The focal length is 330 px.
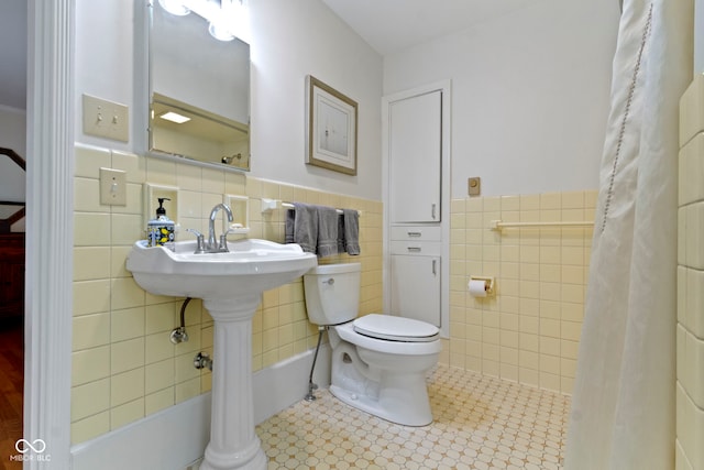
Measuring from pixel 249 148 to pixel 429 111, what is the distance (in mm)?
1337

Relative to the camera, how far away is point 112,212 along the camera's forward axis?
106cm

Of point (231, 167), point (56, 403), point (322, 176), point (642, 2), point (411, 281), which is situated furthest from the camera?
point (411, 281)

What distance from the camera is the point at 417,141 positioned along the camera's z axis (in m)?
2.30

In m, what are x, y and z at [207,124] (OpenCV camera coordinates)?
(-0.59, -0.45, 1.34)

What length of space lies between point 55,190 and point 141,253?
278 millimetres

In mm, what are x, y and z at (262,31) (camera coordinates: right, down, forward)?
(-430, -975, 1571)

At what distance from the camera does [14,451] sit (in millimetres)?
1279

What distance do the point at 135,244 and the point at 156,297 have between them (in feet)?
0.69

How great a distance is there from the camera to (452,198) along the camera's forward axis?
2.17 m

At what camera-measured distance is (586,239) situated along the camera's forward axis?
174cm

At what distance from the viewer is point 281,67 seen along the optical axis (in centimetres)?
167

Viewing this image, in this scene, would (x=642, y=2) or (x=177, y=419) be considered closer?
(x=642, y=2)

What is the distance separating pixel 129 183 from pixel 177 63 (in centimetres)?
51

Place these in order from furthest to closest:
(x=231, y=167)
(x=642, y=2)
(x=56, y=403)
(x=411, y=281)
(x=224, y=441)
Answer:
(x=411, y=281) → (x=231, y=167) → (x=224, y=441) → (x=56, y=403) → (x=642, y=2)

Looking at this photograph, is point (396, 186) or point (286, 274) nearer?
point (286, 274)

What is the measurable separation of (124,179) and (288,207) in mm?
706

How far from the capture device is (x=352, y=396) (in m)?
1.72

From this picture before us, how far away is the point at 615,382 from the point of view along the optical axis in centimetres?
50

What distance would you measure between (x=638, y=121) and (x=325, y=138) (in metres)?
1.62

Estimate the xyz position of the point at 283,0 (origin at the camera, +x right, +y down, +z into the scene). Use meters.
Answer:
(-0.35, -1.20, 1.68)

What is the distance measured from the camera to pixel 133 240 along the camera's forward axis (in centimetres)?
111
